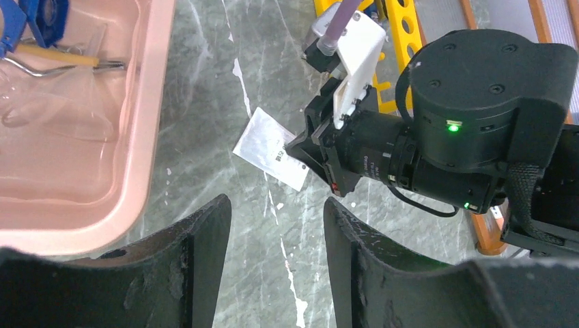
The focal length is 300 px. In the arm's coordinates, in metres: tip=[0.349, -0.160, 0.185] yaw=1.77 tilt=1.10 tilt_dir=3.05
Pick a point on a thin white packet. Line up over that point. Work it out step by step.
Thin white packet: pixel (264, 139)
Going straight down, the gripper lands at: (199, 201)
Error right in the picture ≈ 0.070 m
Error up in the picture ≈ 0.074 m
Picture right, in the arm's axes = (cos(yaw), sin(yaw)) = (cos(1.77), sin(1.77)) = (-0.198, 0.980)
Picture up, in the arm's axes = (-sin(yaw), cos(yaw)) = (-0.980, -0.198)
Move = error right * picture right + error up * picture up = 0.070 * (-0.198, 0.980) + 0.074 * (-0.980, -0.198) = (-0.086, 0.054) m
Target = tip + move = (0.349, -0.160) + (-0.086, 0.054) = (0.263, -0.106) m
Distance to move = sqrt((-0.086)^2 + 0.054^2) = 0.102 m
Already lined up (within 0.02 m)? 0.102 >= 0.02, so no
